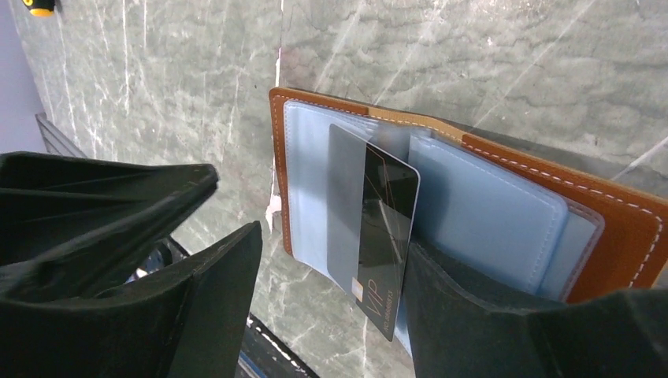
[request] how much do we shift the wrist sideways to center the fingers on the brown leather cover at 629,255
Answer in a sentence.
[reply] The sideways correction needed to align the end effector with the brown leather cover at 629,255 is 3.4 in right.
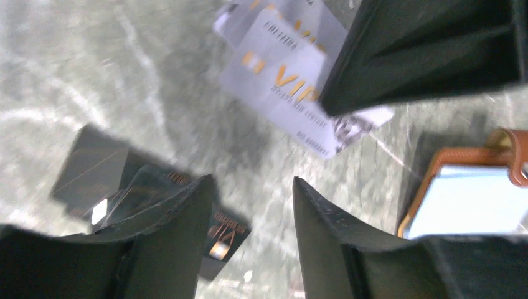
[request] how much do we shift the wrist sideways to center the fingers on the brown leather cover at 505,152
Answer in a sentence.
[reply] The sideways correction needed to align the end effector with the brown leather cover at 505,152 is 6.6 in right.
